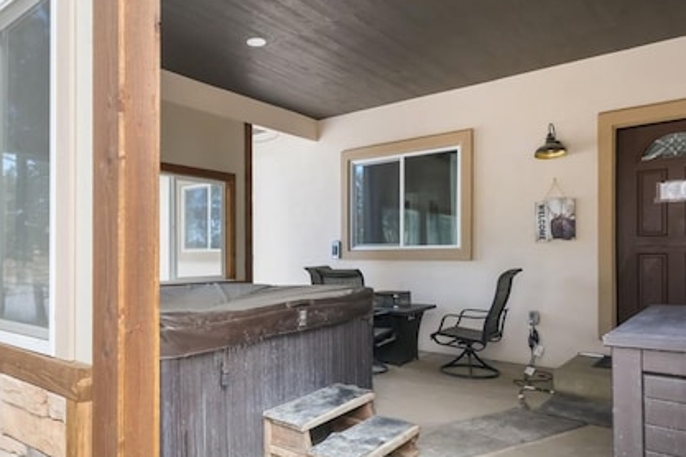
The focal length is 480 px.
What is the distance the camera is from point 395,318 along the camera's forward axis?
519 cm

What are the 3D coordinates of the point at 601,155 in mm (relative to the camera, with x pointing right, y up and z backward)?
(2404, 682, -5005)

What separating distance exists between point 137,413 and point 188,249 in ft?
16.7

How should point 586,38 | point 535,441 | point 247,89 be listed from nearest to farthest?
point 535,441, point 586,38, point 247,89

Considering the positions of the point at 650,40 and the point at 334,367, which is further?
the point at 650,40

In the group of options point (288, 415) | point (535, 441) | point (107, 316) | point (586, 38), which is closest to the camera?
point (107, 316)

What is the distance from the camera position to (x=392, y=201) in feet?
20.7

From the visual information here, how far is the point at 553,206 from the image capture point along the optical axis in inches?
204

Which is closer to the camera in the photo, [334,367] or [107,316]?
[107,316]

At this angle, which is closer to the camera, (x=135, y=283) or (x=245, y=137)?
(x=135, y=283)

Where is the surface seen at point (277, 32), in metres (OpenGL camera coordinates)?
(-0.58, 1.66, -4.09)

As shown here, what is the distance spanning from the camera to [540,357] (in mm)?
5183

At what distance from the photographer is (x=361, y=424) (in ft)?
8.67

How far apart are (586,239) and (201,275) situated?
167 inches

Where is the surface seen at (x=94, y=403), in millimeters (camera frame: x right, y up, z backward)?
(-677, -477, -1196)

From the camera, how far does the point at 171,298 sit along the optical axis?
3.06 meters

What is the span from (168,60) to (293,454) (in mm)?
3923

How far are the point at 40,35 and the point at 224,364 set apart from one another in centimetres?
160

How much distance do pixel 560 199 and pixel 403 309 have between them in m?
1.91

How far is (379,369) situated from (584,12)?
11.5 ft

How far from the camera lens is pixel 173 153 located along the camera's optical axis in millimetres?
5177

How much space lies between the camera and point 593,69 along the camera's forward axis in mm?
5087

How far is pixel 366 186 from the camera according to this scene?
6.56 metres
